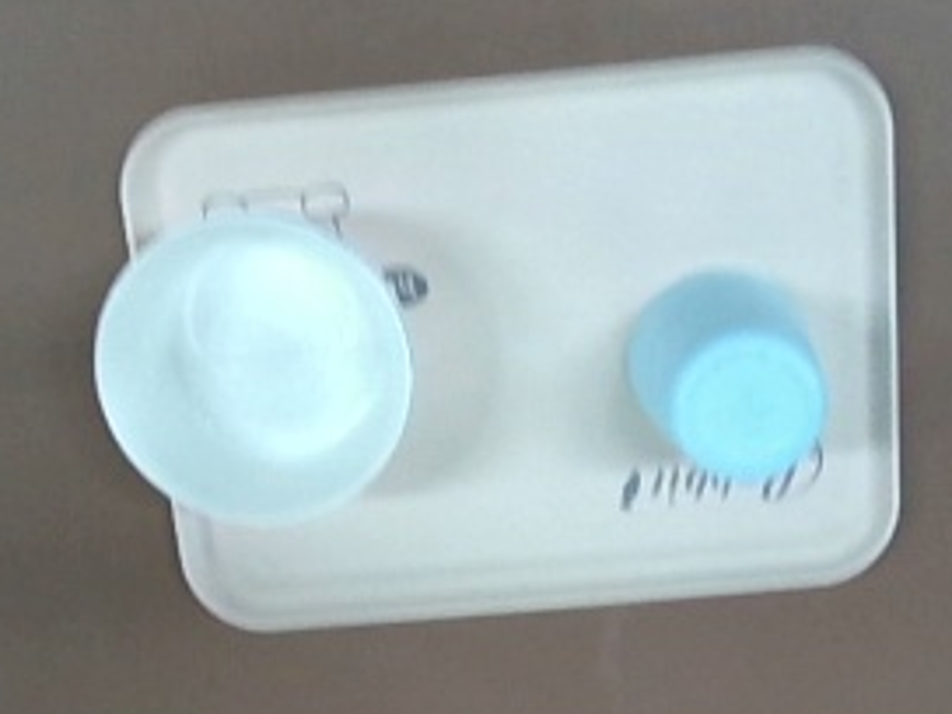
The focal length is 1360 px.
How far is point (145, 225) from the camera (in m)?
0.546
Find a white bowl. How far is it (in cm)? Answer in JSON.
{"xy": [250, 355], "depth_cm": 54.6}
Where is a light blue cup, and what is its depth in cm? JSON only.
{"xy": [726, 372], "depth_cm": 46.9}
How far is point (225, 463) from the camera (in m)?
0.542
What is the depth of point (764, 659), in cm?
59.7
